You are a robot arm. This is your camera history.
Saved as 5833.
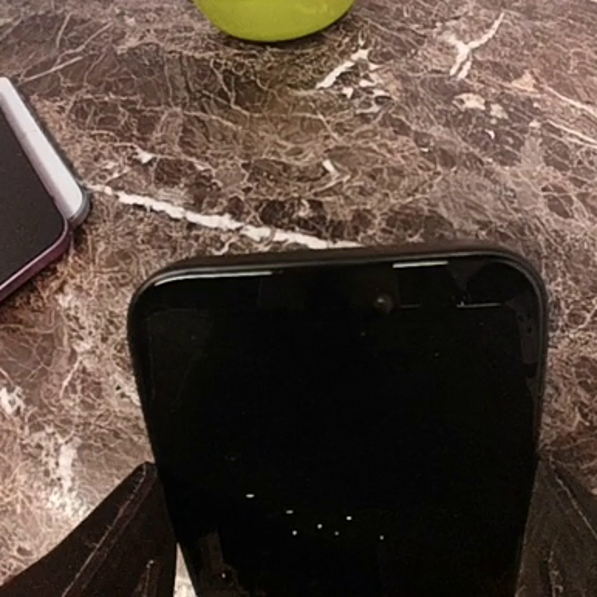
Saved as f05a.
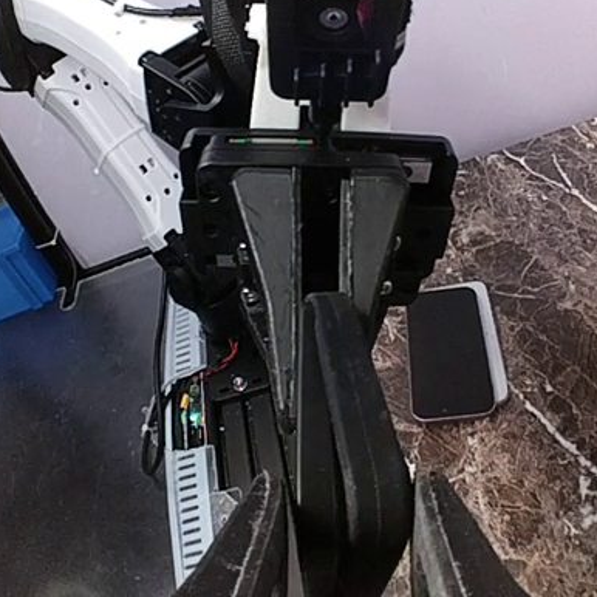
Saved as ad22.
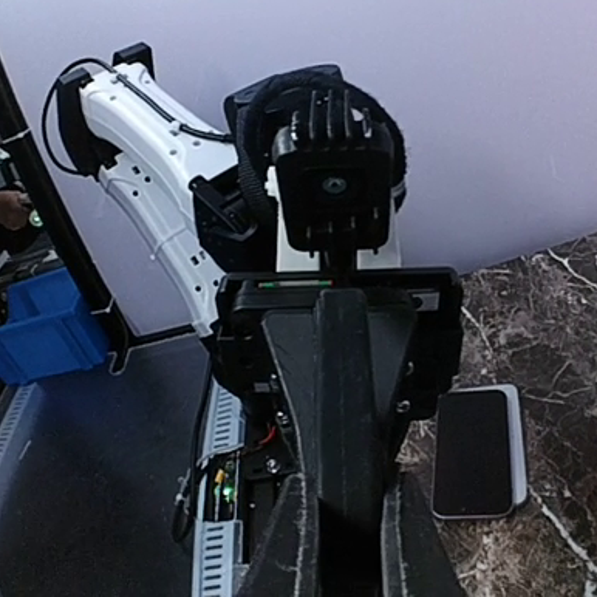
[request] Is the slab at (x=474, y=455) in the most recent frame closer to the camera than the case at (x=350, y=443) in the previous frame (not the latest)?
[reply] no
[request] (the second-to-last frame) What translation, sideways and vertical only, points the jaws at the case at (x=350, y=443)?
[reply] right: 0.0 centimeters and up: 1.6 centimeters
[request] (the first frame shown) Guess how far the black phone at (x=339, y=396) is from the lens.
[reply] 8.7 centimeters
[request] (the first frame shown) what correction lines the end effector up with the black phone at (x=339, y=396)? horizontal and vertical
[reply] left: 0.2 centimeters and up: 2.4 centimeters
